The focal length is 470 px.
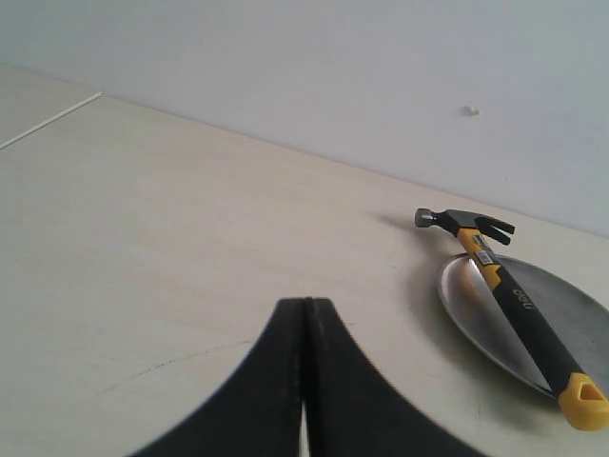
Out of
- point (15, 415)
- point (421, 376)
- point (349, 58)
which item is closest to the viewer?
point (15, 415)

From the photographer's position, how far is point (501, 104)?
0.64 metres

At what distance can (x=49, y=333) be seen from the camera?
33.2 centimetres

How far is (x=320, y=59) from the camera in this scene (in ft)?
2.12

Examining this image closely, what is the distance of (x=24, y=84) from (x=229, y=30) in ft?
1.06

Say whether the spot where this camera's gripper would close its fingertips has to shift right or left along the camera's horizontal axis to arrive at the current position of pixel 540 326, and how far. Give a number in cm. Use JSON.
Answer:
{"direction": "right", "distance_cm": 20.0}

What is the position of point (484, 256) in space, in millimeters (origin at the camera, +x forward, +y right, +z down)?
(493, 190, 51)

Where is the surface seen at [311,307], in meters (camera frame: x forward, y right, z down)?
(0.109, 0.002, 0.023)

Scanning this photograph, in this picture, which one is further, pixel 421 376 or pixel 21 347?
pixel 421 376

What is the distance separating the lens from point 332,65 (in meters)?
0.65

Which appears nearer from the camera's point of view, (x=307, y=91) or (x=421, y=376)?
(x=421, y=376)

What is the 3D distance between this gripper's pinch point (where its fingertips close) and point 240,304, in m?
0.29

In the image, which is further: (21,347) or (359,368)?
(21,347)

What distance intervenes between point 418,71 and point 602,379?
41.3cm

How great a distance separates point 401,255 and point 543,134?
0.30 metres

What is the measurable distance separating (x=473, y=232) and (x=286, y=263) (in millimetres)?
220

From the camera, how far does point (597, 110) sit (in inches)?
24.72

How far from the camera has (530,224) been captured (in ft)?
2.27

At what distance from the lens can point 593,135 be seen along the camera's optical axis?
0.65 m

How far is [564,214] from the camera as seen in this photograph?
28.08 inches

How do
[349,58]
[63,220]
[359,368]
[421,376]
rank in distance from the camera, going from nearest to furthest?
[359,368], [421,376], [63,220], [349,58]

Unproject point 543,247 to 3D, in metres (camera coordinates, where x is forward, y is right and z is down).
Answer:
(0.636, 0.324, 0.053)

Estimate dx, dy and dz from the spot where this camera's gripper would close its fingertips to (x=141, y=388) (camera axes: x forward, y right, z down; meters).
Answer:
(0.191, -0.108, 0.087)

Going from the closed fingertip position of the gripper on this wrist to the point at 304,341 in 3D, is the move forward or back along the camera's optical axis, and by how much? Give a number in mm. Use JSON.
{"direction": "back", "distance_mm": 25}

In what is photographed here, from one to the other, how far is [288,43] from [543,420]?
51.7 cm

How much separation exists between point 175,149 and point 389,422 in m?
0.61

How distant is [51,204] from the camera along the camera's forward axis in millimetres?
465
